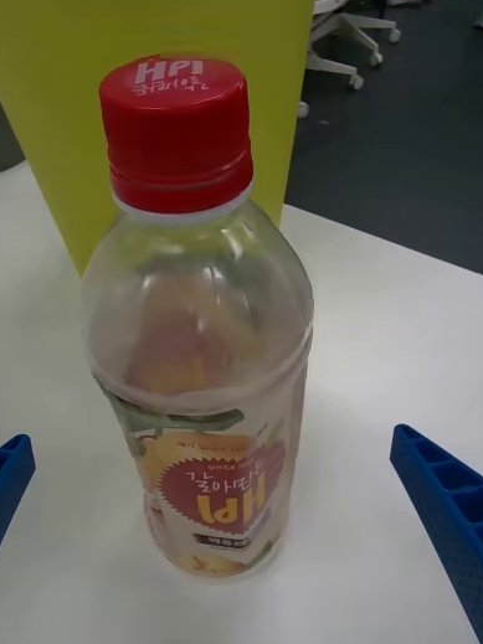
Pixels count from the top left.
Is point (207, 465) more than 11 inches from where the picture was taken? No.
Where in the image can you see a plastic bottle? (201, 336)
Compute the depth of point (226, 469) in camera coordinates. 5.8 inches.
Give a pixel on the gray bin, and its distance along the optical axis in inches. No gray bin in this image.
